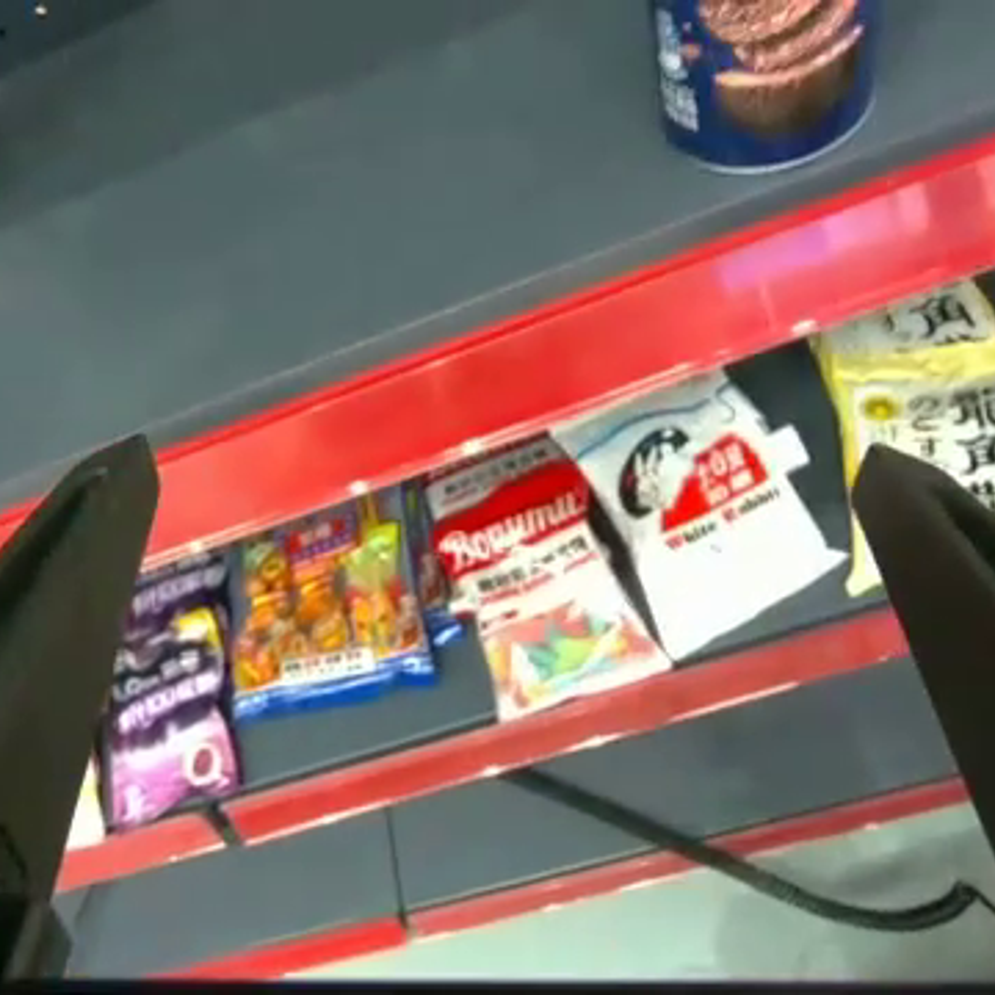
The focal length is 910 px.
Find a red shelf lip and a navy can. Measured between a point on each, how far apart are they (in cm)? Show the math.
Red shelf lip: at (988, 203), depth ≈ 26.4 cm
Navy can: at (766, 59), depth ≈ 24.7 cm
Offset across the image ≈ 7.9 cm
Depth offset = 26.4 - 24.7 = 1.7 cm
Straight-line distance = sqrt(offset across the image^2 + depth offset^2) = sqrt(7.9^2 + 1.7^2) = 8.1 cm
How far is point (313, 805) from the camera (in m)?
0.686
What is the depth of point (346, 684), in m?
0.670
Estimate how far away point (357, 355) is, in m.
0.293
